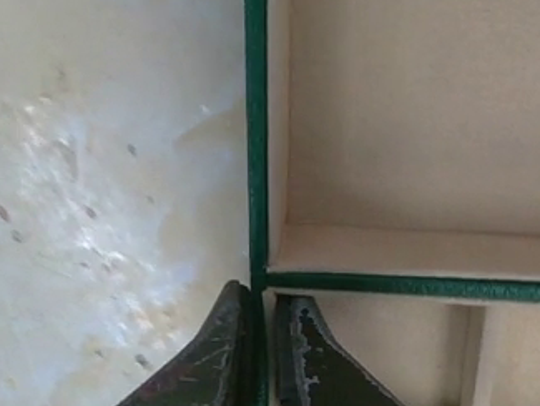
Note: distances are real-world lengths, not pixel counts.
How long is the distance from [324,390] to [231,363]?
17 millimetres

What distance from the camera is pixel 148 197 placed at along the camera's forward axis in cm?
15.2

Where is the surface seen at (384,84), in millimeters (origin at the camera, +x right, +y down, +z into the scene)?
(21, -22, 133)

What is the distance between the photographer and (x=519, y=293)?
131mm

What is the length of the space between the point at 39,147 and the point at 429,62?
81 mm

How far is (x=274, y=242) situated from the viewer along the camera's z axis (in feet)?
0.450

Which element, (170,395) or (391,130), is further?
(391,130)

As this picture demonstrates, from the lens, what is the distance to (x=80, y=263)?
0.161 meters

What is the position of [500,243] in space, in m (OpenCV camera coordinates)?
(0.045, 0.008, 0.139)

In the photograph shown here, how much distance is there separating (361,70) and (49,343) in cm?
9.8

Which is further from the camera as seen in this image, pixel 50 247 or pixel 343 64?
pixel 50 247

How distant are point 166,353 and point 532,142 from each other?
0.093 metres

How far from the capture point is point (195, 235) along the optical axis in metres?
0.154

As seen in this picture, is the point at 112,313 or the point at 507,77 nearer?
the point at 507,77

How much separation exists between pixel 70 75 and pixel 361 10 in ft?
0.193

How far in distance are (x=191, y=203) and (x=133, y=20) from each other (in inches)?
1.52

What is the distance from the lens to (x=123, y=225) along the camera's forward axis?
0.156m

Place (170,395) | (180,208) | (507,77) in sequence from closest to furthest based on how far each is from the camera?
1. (170,395)
2. (507,77)
3. (180,208)

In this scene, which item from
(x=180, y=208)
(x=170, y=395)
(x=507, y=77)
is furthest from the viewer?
(x=180, y=208)

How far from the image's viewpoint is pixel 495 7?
0.408ft

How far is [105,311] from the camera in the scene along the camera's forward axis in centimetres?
16.6

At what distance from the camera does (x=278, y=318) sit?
12.1 centimetres

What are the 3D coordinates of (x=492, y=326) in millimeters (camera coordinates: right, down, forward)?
(45, 25, 144)
